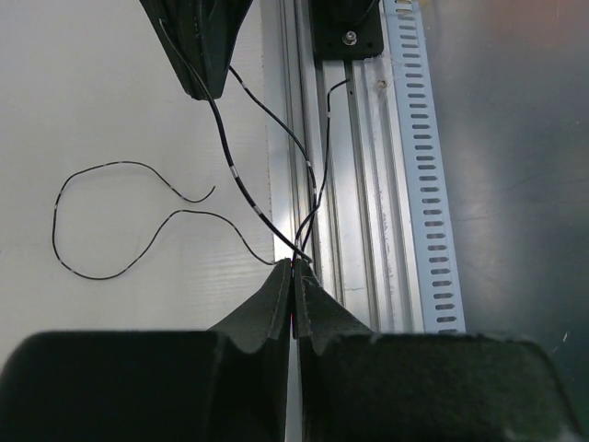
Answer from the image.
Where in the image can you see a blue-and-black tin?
No blue-and-black tin in view
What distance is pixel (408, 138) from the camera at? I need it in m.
0.352
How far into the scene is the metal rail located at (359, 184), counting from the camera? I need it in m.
0.339
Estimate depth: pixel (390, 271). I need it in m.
0.326
